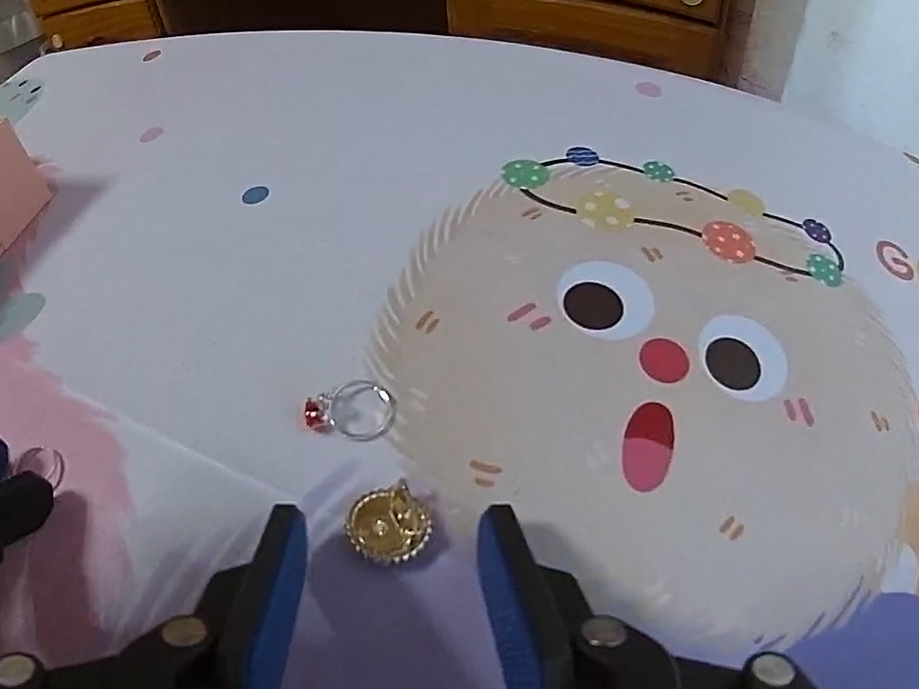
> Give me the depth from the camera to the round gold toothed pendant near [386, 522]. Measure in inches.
5.2 inches
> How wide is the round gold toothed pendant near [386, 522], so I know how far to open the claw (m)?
0.020 metres
